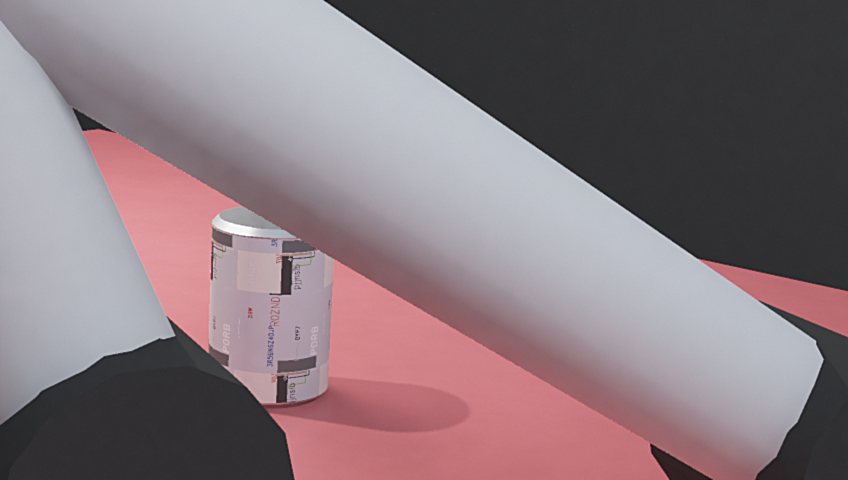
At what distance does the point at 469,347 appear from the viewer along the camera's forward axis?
105.4 cm

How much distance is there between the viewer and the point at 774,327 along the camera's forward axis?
603 mm

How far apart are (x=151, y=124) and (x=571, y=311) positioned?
0.547 feet

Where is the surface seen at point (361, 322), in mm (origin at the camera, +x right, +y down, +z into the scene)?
(-45, 59, 1097)

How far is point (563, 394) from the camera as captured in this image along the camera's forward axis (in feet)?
3.176

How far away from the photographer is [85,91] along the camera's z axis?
0.457 m

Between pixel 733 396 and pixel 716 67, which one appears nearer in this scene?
pixel 733 396

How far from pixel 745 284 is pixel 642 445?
419 mm

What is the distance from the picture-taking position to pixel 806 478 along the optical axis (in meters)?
0.591

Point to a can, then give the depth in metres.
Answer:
(270, 309), 0.892 metres

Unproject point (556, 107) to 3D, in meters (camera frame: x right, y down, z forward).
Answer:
(0.349, -0.349, 4.011)

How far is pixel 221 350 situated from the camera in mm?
908

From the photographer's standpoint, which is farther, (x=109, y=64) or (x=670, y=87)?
(x=670, y=87)

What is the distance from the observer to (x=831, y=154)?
373.1 cm

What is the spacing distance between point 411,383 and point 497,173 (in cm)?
47.0

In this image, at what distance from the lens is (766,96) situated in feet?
12.376

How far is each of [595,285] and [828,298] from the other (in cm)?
75.3

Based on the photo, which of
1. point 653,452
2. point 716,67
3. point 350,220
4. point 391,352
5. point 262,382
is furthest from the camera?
point 716,67
